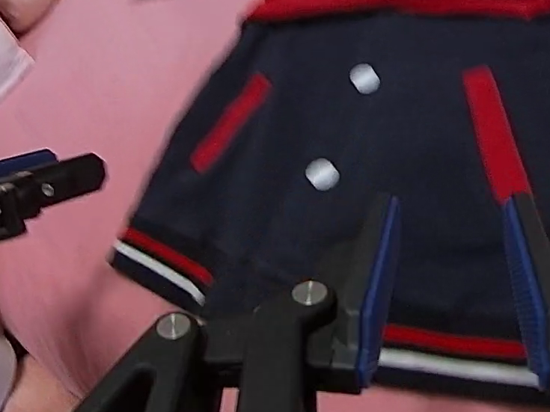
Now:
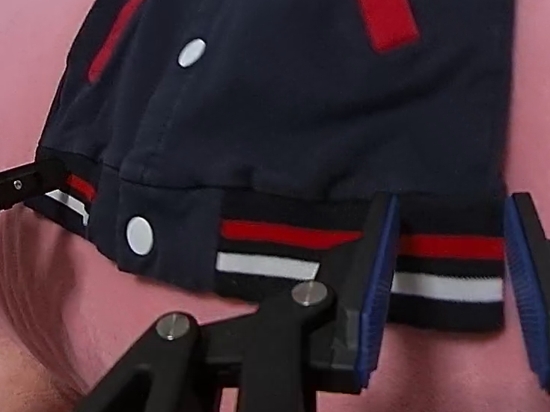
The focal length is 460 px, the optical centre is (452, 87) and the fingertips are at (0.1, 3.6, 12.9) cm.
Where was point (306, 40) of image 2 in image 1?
[439, 187]
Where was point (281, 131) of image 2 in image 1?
[420, 260]
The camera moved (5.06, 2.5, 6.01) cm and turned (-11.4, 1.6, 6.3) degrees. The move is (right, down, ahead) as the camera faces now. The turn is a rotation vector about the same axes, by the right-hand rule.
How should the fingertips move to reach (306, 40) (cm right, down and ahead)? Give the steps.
In image 1: (439, 187)
Lens distortion: small
With the camera's turn undone = (439, 187) rotated by (11.4, -1.6, -6.3) degrees = (432, 96)
Disparity in x = 432 − 306 = 126 px
Pixels from centre = 432 − 452 = -20 px
Depth = (focal length × move right − pixels from centre × move ahead) / disparity = (460 × 5.06 − (-20) × 6.01) / 126 = (2327.6 − (-120.2)) / 126 = 2447.8 / 126 = 19.4 cm
Right of the camera ≈ -6.4 cm
Down from the camera ≈ -2.1 cm
Offset = (right, down, depth) − fingertips = (-6.4, -2.1, 19.4) − (0.1, 3.6, 12.9) = (-6.5, -5.7, 6.5) cm
Is that point where the fingertips would close? no
